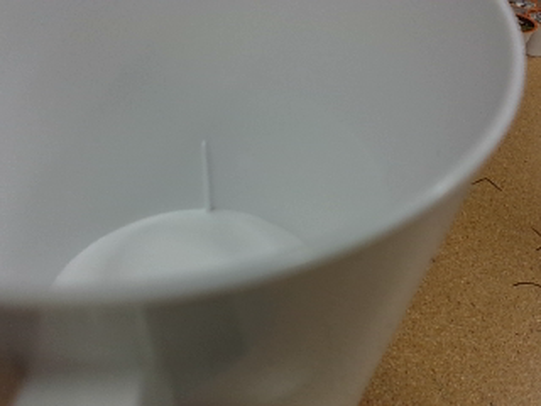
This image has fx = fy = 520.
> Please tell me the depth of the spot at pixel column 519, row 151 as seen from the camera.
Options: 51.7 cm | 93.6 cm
51.7 cm
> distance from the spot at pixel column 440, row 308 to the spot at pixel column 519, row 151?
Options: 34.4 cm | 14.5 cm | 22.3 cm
22.3 cm
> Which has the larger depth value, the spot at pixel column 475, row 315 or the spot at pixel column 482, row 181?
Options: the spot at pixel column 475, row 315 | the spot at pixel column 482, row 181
the spot at pixel column 482, row 181
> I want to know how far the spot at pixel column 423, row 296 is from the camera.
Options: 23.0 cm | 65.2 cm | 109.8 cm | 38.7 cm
38.7 cm
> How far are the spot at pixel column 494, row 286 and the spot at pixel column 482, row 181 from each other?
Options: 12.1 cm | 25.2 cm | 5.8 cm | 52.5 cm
12.1 cm
